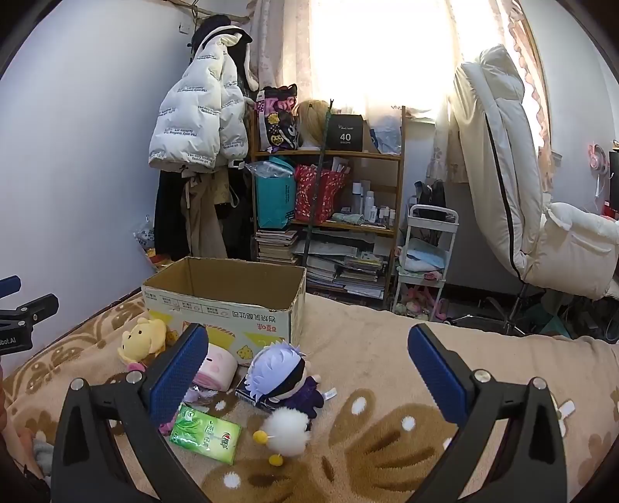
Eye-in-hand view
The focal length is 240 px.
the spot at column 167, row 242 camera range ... 104.0cm
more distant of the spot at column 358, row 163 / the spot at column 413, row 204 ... the spot at column 358, row 163
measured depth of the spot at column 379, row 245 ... 109.2cm
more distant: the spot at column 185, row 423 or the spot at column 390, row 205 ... the spot at column 390, row 205
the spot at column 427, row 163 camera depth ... 102.7cm
